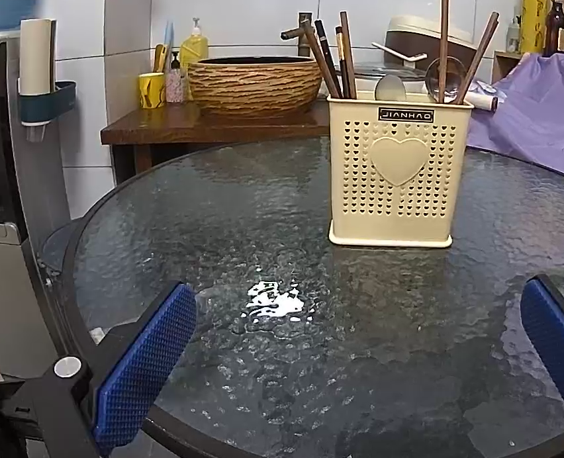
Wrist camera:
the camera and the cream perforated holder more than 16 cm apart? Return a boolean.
True
